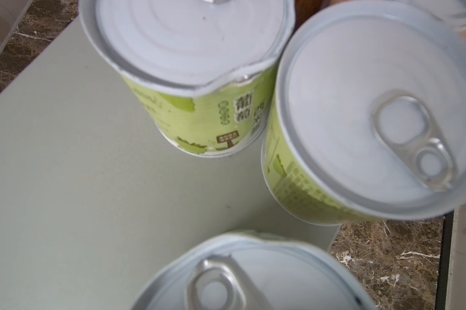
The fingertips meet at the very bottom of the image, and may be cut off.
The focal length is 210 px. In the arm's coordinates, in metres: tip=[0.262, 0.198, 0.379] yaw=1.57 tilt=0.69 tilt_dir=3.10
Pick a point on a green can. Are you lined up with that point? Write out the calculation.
Green can: at (194, 59)
Going straight down, the gripper lands at: (246, 290)
Gap right in the picture: about -0.019 m
Gap up in the picture: about 0.082 m
Picture right, in the arm's axes = (cos(yaw), sin(yaw)) = (cos(1.57), sin(1.57)) = (0.001, 1.000)
Picture up, in the arm's axes = (-sin(yaw), cos(yaw)) = (-1.000, 0.001)
Move = gap right * picture right + gap up * picture up = -0.019 * (0.001, 1.000) + 0.082 * (-1.000, 0.001) = (-0.082, -0.019) m
New position = tip + move = (0.262, 0.198) + (-0.082, -0.019) = (0.180, 0.179) m
Length of the move = sqrt((-0.082)^2 + (-0.019)^2) = 0.084 m
Lined up (within 0.02 m)? 0.084 >= 0.02, so no
